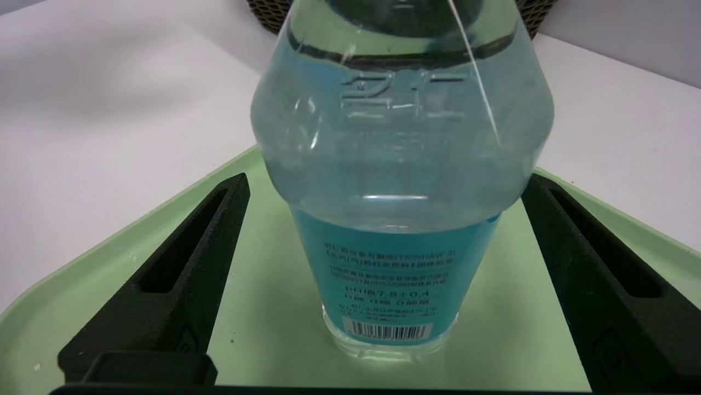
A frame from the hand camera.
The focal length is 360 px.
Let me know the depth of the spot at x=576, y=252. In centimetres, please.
Approx. 8.6 cm
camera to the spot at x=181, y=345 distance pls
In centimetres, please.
Approx. 7.1 cm
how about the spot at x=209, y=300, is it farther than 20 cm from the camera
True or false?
False
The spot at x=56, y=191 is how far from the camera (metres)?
Approx. 0.237 m
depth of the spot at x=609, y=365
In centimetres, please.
Approx. 7.3 cm
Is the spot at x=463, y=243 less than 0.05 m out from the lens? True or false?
False
